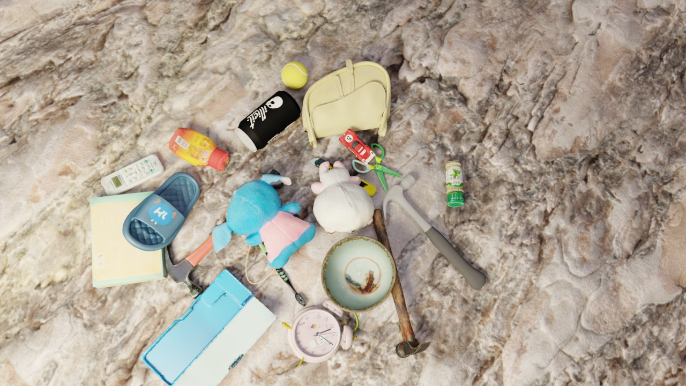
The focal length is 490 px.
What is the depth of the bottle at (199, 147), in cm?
113.4
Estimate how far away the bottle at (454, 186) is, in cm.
118.9
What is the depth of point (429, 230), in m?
1.14
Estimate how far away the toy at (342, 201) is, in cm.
111.9
